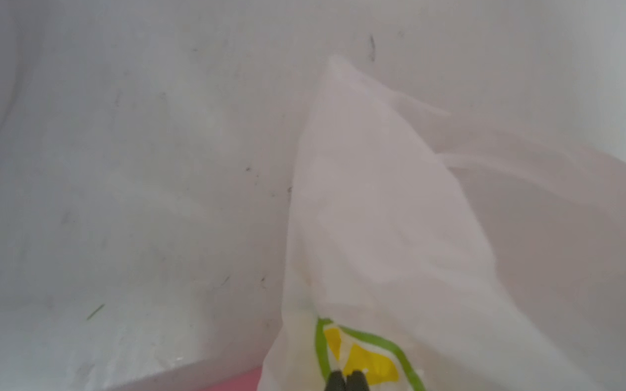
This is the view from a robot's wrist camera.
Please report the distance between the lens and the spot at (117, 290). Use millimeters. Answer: 106 millimetres
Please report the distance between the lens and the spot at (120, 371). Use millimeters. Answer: 108 millimetres
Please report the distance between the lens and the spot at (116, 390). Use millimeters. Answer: 108 millimetres
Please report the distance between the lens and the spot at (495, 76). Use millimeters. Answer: 177 millimetres
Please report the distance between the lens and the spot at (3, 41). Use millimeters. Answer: 88 millimetres
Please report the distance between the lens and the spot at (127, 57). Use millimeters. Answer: 103 millimetres
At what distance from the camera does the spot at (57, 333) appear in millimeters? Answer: 101 millimetres
